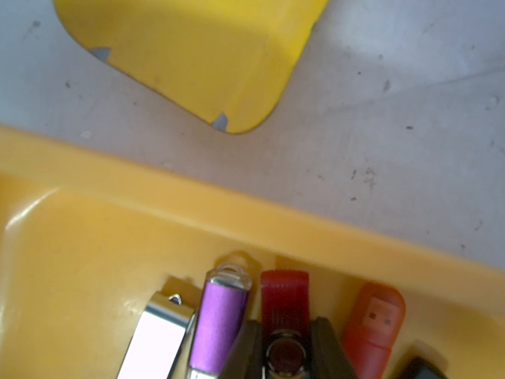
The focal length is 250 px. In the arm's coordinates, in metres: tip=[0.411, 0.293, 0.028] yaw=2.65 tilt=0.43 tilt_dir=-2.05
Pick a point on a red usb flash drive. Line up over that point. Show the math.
Red usb flash drive: at (284, 296)
Going straight down, the gripper lands at: (286, 334)
Gap right in the picture ≈ 0.000 m
Gap up in the picture ≈ 0.018 m
Picture right, in the arm's axes = (cos(yaw), sin(yaw)) = (cos(2.65), sin(2.65)) = (-0.882, 0.472)
Picture up, in the arm's axes = (-sin(yaw), cos(yaw)) = (-0.472, -0.882)
Move = gap right × picture right + gap up × picture up = 0.000 × (-0.882, 0.472) + 0.018 × (-0.472, -0.882) = (-0.008, -0.016) m
Target = tip + move = (0.411, 0.293) + (-0.008, -0.016) = (0.403, 0.277) m
Distance to move = √((-0.008)² + (-0.016)²) = 0.018 m
Lined up before the move (within 0.02 m)? 0.018 < 0.02, so yes
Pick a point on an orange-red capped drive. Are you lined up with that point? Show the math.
Orange-red capped drive: at (377, 324)
Going straight down, the gripper lands at: (286, 334)
Gap right in the picture ≈ 0.034 m
Gap up in the picture ≈ 0.004 m
Picture right, in the arm's axes = (cos(yaw), sin(yaw)) = (cos(2.65), sin(2.65)) = (-0.882, 0.472)
Picture up, in the arm's axes = (-sin(yaw), cos(yaw)) = (-0.472, -0.882)
Move = gap right × picture right + gap up × picture up = 0.034 × (-0.882, 0.472) + 0.004 × (-0.472, -0.882) = (-0.032, 0.013) m
Target = tip + move = (0.411, 0.293) + (-0.032, 0.013) = (0.379, 0.306) m
Distance to move = √((-0.032)² + 0.013²) = 0.035 m
Lined up (within 0.02 m)? 0.035 ≥ 0.02, so no
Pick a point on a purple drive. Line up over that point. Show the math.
Purple drive: at (221, 324)
Going straight down, the gripper lands at: (286, 334)
Gap right in the picture ≈ -0.024 m
Gap up in the picture ≈ 0.003 m
Picture right, in the arm's axes = (cos(yaw), sin(yaw)) = (cos(2.65), sin(2.65)) = (-0.882, 0.472)
Picture up, in the arm's axes = (-sin(yaw), cos(yaw)) = (-0.472, -0.882)
Move = gap right × picture right + gap up × picture up = -0.024 × (-0.882, 0.472) + 0.003 × (-0.472, -0.882) = (0.020, -0.014) m
Target = tip + move = (0.411, 0.293) + (0.020, -0.014) = (0.431, 0.279) m
Distance to move = √(0.020² + (-0.014)²) = 0.024 m
Lined up before the move (within 0.02 m)? 0.024 ≥ 0.02, so no
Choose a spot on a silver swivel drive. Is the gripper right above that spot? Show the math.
Silver swivel drive: at (154, 351)
Going straight down, the gripper lands at: (286, 334)
Gap right in the picture ≈ -0.051 m
Gap up in the picture ≈ -0.008 m
Picture right, in the arm's axes = (cos(yaw), sin(yaw)) = (cos(2.65), sin(2.65)) = (-0.882, 0.472)
Picture up, in the arm's axes = (-sin(yaw), cos(yaw)) = (-0.472, -0.882)
Move = gap right × picture right + gap up × picture up = -0.051 × (-0.882, 0.472) + (-0.008) × (-0.472, -0.882) = (0.049, -0.017) m
Target = tip + move = (0.411, 0.293) + (0.049, -0.017) = (0.460, 0.276) m
Distance to move = √(0.049² + (-0.017)²) = 0.052 m
Lined up (within 0.02 m)? 0.052 ≥ 0.02, so no
